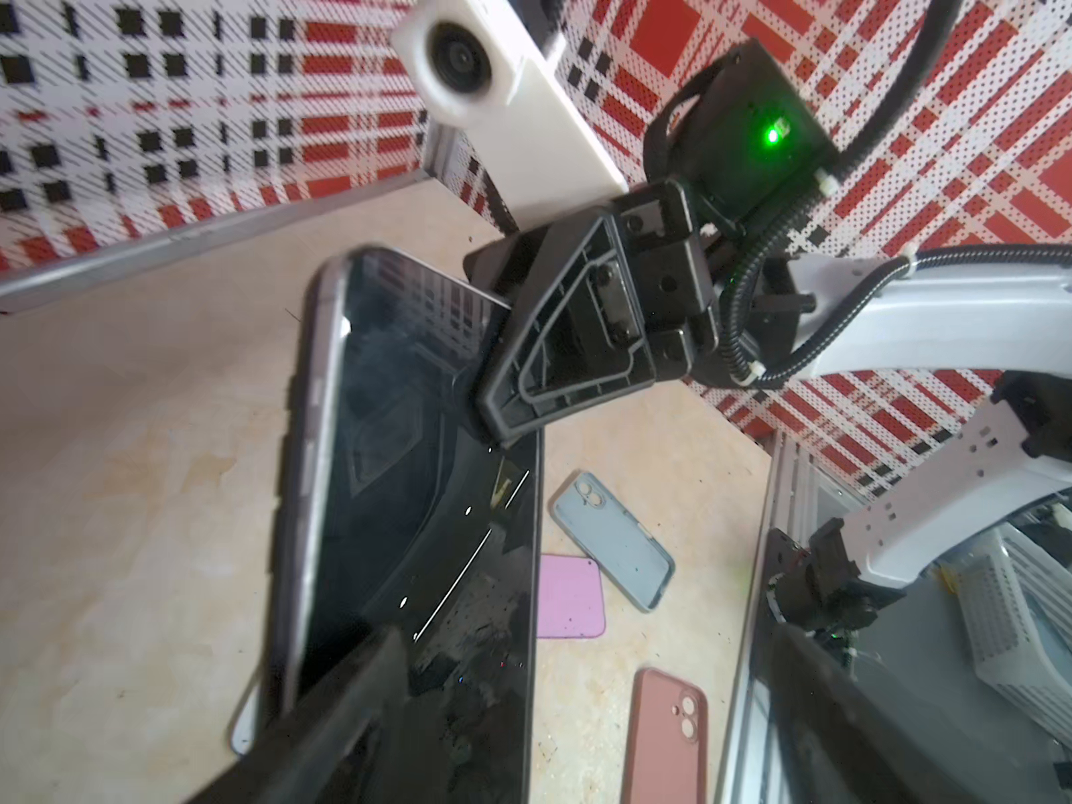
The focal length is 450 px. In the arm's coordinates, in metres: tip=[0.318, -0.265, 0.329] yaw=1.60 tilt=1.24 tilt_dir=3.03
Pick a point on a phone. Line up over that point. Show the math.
Phone: at (408, 517)
Going straight down, the gripper lands at: (516, 706)
Offset right in the image ≈ -0.040 m
Offset up in the image ≈ 0.026 m
Image right, in the arm's axes = (cos(yaw), sin(yaw)) = (cos(1.60), sin(1.60)) = (-0.029, 1.000)
Image up, in the arm's axes = (-sin(yaw), cos(yaw)) = (-1.000, -0.029)
Move = offset right * image right + offset up * image up = -0.040 * (-0.029, 1.000) + 0.026 * (-1.000, -0.029) = (-0.025, -0.041) m
New position = tip + move = (0.318, -0.265) + (-0.025, -0.041) = (0.293, -0.306) m
Length of the move = sqrt((-0.025)^2 + (-0.041)^2) = 0.048 m
Lined up to begin with (within 0.02 m)? 0.048 >= 0.02, so no
